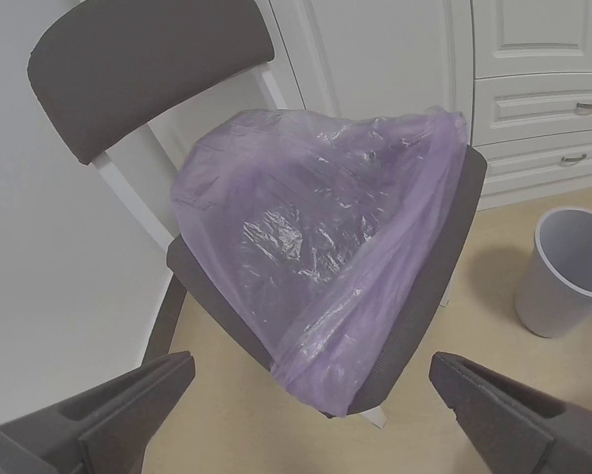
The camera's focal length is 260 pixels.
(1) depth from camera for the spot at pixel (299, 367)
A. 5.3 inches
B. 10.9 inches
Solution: A
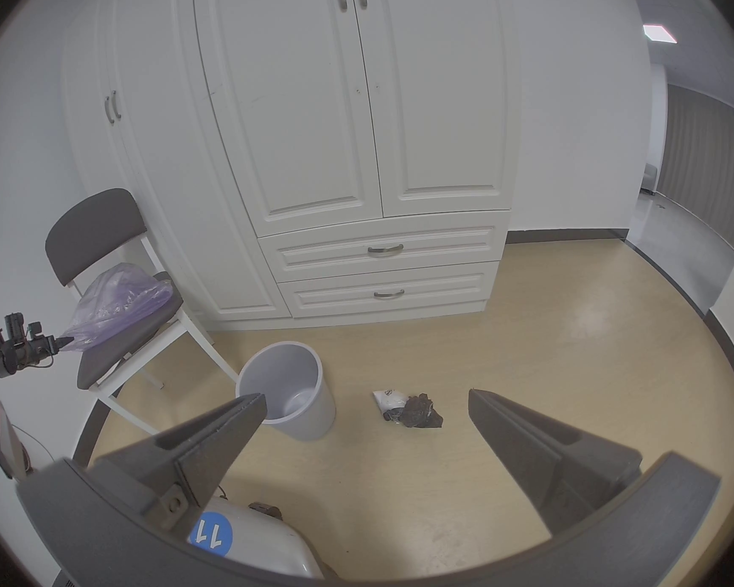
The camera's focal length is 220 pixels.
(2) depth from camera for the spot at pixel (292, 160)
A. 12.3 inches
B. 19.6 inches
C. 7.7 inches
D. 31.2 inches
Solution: B
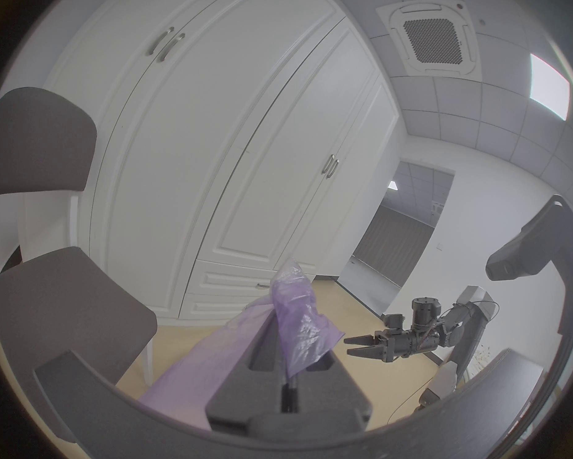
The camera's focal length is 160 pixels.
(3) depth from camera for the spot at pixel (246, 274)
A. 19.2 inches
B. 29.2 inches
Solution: B
